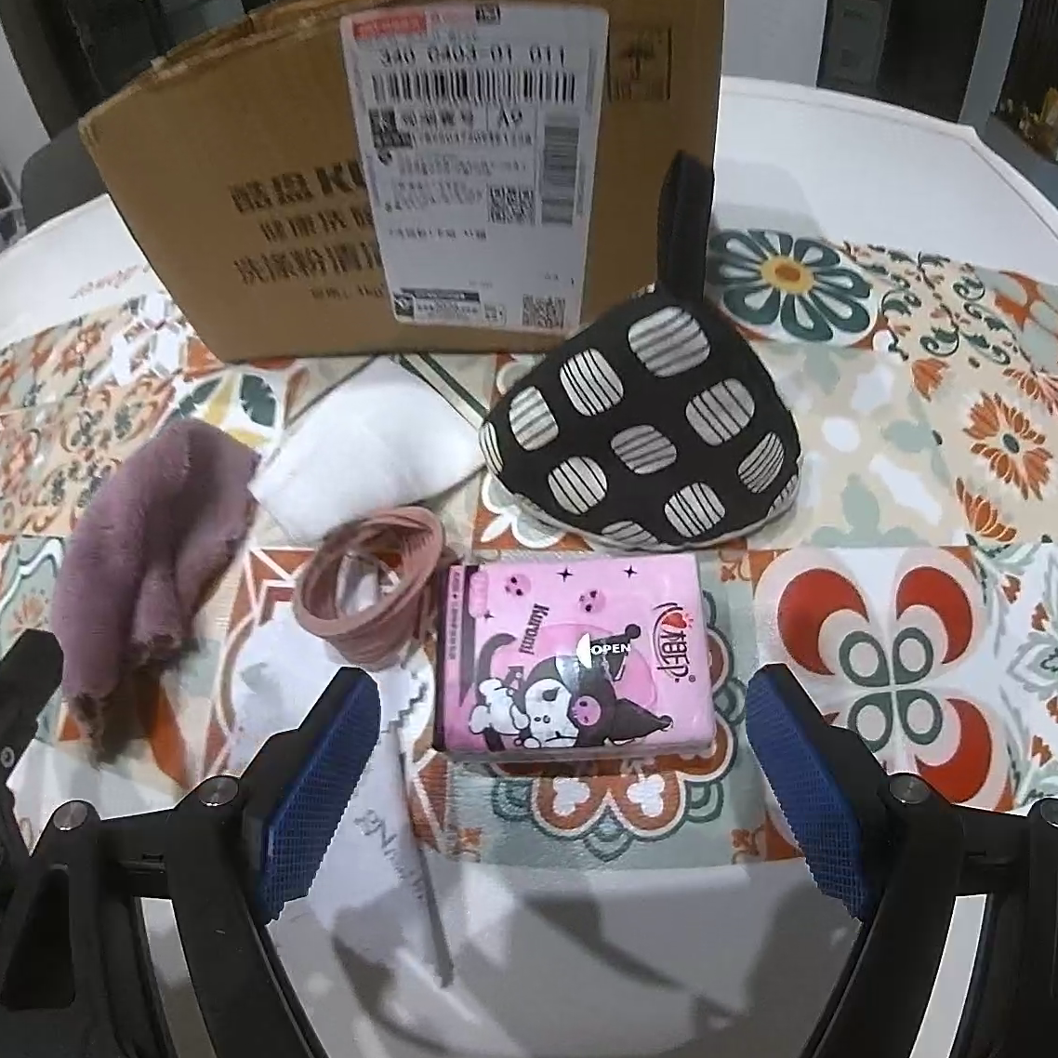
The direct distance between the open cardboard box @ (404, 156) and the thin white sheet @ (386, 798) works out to 7.6 inches.
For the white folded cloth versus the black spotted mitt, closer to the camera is the black spotted mitt.
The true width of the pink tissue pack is 2.7 inches.
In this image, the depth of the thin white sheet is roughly 5.8 inches.
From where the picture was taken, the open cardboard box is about 5.8 inches away.
